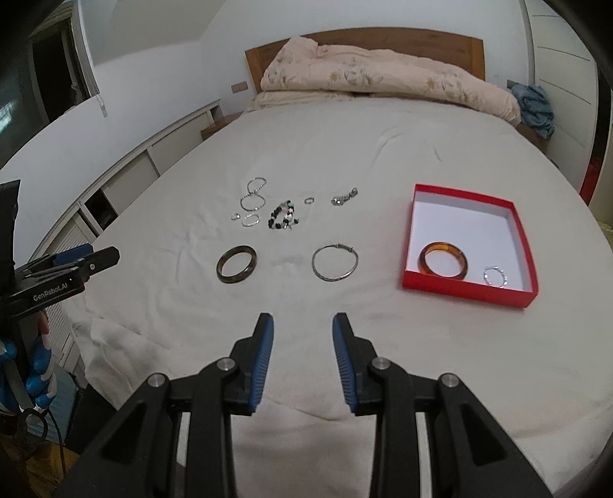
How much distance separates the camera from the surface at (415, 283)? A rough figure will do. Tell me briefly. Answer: Roughly 28 centimeters.
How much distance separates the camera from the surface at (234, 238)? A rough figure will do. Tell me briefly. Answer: Roughly 44 centimeters.
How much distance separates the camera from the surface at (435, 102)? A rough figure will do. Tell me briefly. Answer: Roughly 93 centimeters.
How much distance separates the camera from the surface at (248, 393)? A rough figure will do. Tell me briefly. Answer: Roughly 6 centimeters.
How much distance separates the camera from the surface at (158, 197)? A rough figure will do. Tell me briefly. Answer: Roughly 70 centimeters.
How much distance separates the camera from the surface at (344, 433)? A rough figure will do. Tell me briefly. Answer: Roughly 19 centimeters.
